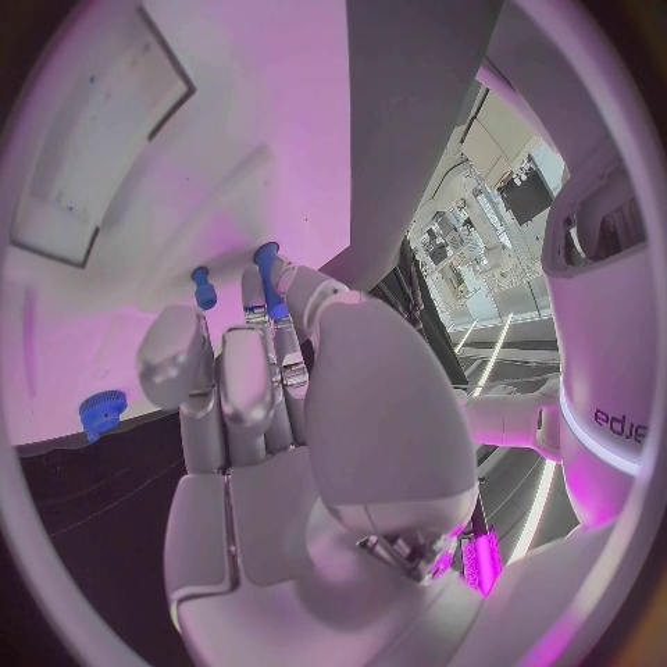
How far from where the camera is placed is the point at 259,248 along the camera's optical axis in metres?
0.13

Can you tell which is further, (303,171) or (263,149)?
(303,171)

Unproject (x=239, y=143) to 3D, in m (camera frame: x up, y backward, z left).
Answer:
(0.069, -0.062, 0.040)

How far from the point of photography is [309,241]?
0.555 feet

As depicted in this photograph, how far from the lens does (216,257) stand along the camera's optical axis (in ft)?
0.35

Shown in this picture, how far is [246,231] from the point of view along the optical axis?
109 mm

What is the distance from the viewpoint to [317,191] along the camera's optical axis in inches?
4.81

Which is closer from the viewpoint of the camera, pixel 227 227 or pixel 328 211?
pixel 227 227

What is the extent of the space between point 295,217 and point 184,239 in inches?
3.15

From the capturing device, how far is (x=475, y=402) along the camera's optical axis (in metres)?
0.33

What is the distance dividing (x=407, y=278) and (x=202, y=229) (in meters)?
0.70

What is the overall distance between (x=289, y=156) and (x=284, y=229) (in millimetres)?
53

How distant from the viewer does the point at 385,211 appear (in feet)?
0.72

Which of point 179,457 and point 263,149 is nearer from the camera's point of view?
point 263,149

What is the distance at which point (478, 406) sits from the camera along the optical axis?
31.9cm

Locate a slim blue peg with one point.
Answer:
(267,278)

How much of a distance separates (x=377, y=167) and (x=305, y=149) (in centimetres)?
8.2

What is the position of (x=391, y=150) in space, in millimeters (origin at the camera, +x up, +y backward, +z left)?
(125, -126, -55)
